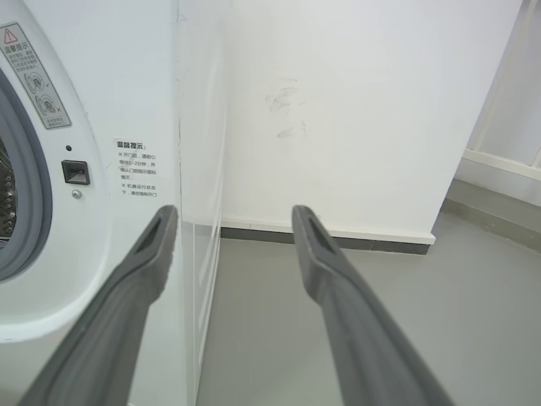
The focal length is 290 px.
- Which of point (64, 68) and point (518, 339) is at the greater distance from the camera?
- point (518, 339)
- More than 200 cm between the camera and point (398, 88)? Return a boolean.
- false
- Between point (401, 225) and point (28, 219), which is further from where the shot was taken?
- point (401, 225)
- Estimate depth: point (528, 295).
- 90.3 cm
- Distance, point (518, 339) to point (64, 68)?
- 102.6 cm
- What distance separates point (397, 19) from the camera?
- 70.6 cm
